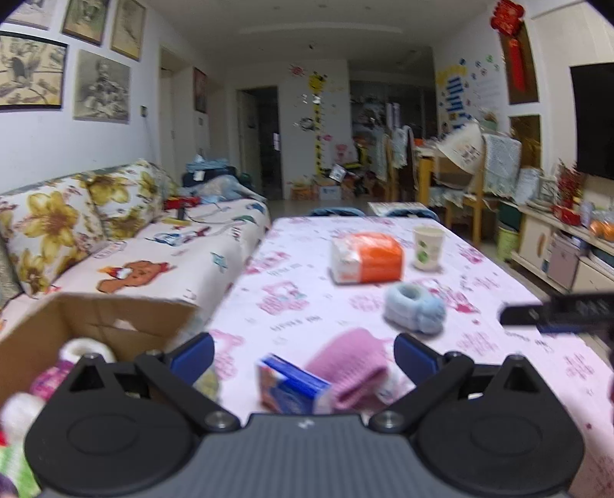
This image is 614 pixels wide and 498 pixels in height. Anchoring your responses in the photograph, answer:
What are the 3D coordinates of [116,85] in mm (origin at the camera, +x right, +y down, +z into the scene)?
(-1136, -1114, 1175)

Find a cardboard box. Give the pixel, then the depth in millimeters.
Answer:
(96,326), 238 millimeters

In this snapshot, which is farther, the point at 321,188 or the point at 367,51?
the point at 321,188

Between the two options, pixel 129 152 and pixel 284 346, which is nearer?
pixel 284 346

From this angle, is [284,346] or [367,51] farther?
[367,51]

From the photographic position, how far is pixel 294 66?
3163 mm

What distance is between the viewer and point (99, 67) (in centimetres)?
97.7

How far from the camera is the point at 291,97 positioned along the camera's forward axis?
338.0cm

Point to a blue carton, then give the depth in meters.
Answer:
(292, 389), 0.211 meters

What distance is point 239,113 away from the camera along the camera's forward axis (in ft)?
11.65

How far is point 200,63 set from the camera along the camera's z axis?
7.657 feet

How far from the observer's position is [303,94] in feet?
11.00

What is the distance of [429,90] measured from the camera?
356.7cm

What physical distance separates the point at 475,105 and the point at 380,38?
1.39 meters

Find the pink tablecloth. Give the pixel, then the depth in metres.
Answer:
[292,299], 0.439 metres

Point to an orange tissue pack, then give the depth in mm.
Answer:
(366, 259), 460 mm

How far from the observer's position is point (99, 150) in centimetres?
118.4

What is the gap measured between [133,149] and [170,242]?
1.00 meters

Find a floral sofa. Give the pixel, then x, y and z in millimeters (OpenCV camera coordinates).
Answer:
(115,238), at (-838, -140, 1069)

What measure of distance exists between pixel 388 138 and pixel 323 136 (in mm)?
1629

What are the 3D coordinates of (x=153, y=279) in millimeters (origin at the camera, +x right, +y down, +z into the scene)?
(-432, 29, 740)

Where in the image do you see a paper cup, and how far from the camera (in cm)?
(427, 247), 49.7 cm

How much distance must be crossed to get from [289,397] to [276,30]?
3245 millimetres
